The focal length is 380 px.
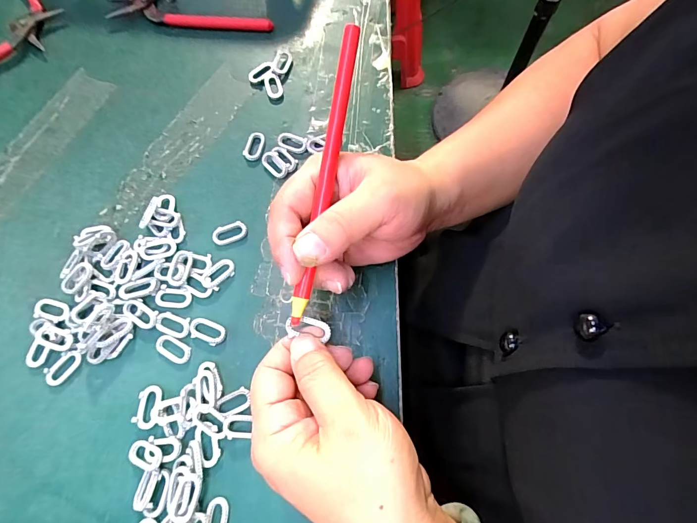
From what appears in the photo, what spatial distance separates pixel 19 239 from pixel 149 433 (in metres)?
0.18

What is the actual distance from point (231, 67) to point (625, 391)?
349mm

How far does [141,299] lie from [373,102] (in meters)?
0.23

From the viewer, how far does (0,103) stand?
324 millimetres

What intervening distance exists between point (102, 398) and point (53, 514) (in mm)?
66

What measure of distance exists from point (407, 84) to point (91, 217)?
1.14 metres

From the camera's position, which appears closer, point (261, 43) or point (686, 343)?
point (686, 343)

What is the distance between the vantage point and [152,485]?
0.722ft

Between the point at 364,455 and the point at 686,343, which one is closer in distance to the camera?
the point at 686,343

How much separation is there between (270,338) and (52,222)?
0.19 meters

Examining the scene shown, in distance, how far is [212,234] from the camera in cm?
27.4

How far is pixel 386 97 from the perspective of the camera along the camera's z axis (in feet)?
1.02

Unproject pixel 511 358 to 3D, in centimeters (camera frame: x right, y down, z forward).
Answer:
(7.3, 4.3, 17.0)

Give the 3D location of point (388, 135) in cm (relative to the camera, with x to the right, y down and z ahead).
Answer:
(3.1, -9.9, 29.7)

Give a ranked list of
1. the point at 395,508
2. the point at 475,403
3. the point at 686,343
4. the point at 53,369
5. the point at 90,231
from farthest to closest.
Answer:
the point at 90,231 → the point at 53,369 → the point at 475,403 → the point at 395,508 → the point at 686,343

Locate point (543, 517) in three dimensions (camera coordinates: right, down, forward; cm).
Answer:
(7.4, 9.7, 14.4)

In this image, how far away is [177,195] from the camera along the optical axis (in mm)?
287

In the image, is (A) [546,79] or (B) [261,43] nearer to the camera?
(A) [546,79]

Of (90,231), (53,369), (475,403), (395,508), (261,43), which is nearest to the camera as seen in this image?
(395,508)

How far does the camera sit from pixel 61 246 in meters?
0.28

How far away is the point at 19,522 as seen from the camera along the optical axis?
8.70 inches

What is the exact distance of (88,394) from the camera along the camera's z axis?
0.24 meters

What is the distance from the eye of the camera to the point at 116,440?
23.4 cm
